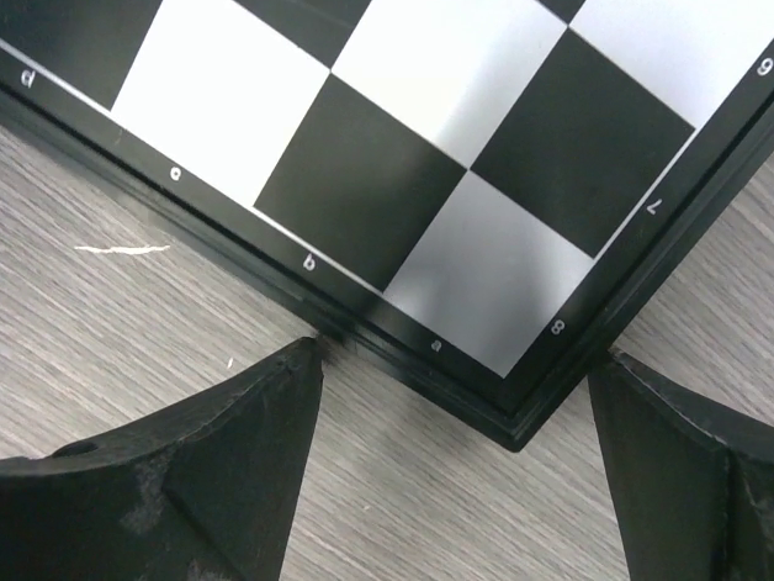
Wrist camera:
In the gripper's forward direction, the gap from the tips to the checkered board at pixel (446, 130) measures 17 mm.
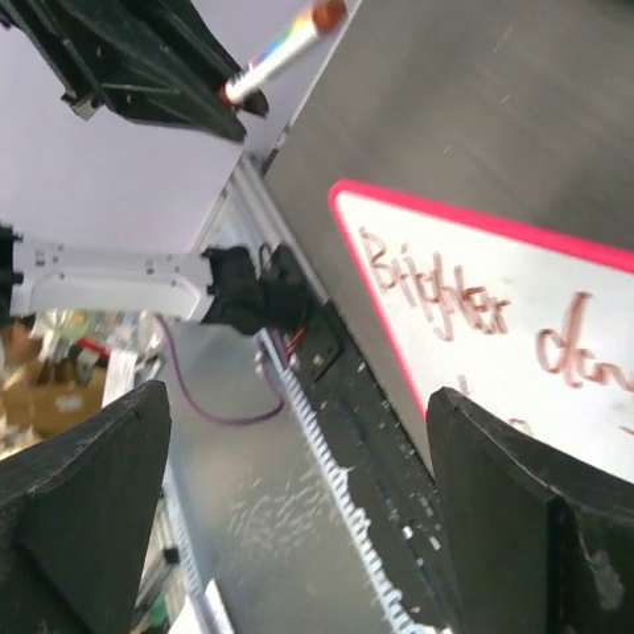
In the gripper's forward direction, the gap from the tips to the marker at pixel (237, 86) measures 167 mm.
